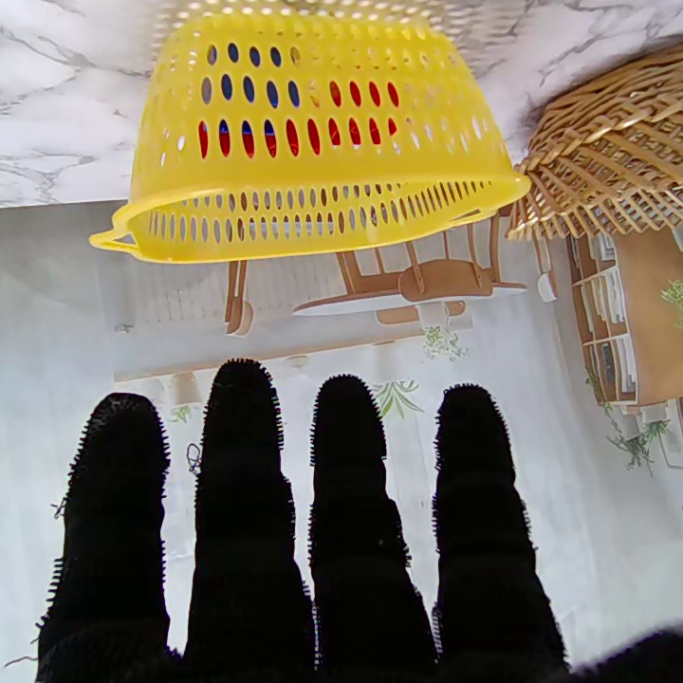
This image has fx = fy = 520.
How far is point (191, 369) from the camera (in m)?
0.640
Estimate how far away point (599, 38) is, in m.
0.236
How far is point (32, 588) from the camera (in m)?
0.558
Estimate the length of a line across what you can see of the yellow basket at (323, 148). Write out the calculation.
Actual span ~ 12.9 cm
Edge pixels: (137, 143), (492, 119)
Span in the image = sqrt((492 - 137)**2 + (143 - 119)**2) = 356 px
